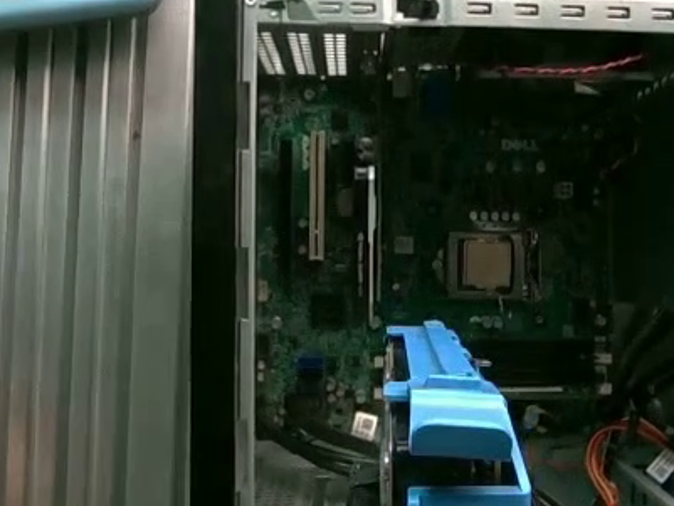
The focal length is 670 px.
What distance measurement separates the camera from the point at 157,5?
44.2 centimetres

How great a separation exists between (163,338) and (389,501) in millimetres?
377

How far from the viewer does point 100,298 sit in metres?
0.474

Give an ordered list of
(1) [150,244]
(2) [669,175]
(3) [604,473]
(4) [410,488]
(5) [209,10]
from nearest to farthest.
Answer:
(4) [410,488] → (5) [209,10] → (2) [669,175] → (3) [604,473] → (1) [150,244]

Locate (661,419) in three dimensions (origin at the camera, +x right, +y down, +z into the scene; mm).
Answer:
(230, 118, 454)

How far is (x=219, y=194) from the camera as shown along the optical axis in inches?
11.75

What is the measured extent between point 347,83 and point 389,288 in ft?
0.467

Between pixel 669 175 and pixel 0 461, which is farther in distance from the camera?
pixel 0 461

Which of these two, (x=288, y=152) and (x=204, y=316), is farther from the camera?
(x=288, y=152)

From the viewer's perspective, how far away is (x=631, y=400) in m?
0.438

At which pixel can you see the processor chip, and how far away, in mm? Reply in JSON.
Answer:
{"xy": [488, 263], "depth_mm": 443}

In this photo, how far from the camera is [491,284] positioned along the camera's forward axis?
0.442 m

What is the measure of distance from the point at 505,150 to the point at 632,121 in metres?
0.087

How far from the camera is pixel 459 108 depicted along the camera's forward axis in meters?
0.448

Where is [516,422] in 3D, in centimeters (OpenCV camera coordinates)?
(11.8, 11.2, 43.1)

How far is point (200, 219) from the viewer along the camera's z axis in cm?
29.8

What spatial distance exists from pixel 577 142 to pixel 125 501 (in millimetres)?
397

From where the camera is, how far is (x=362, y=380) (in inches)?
17.66
